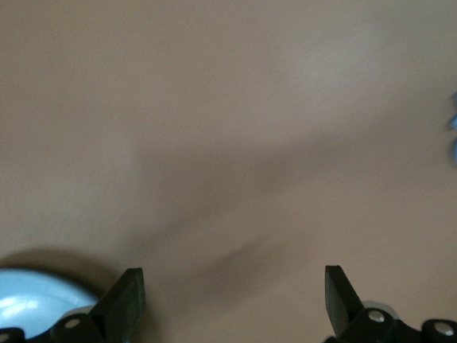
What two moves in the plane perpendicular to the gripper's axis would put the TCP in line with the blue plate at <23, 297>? left 18.2 cm, down 6.6 cm
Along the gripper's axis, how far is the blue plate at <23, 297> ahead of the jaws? 8.5 cm
